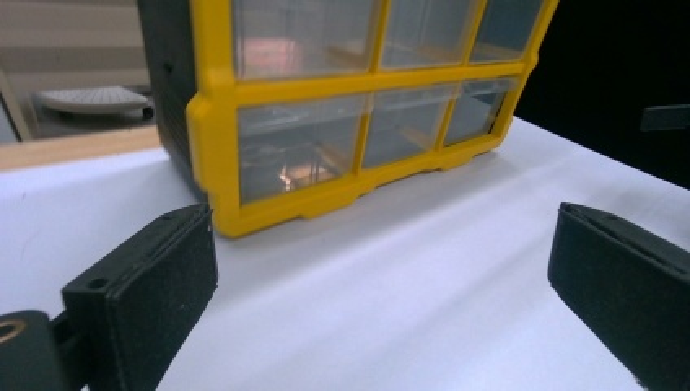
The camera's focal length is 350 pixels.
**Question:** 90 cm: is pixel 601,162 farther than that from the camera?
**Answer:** no

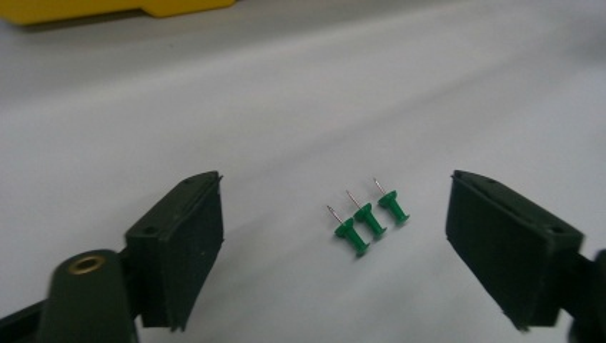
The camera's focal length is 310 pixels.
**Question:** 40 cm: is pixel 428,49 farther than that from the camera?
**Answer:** no

